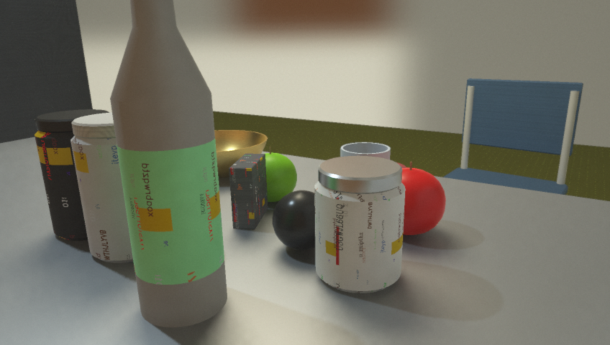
dist the box @ <248, 190> to the jar @ <359, 223> ... 194 millimeters.
the ball @ <296, 220> or the box @ <248, 190> farther away ... The box.
estimated depth of the jar @ <359, 223> ... 381 millimeters.
3D distance between the spot at <407, 223> and the ball @ <296, 220> ... 130 millimeters.
the spot at <287, 239> or the spot at <42, 218> farther away ... The spot at <42, 218>.
the spot at <37, 176> camera distance ... 789 millimeters.
sensor-to-spot at <407, 223> distance ... 494 millimeters.
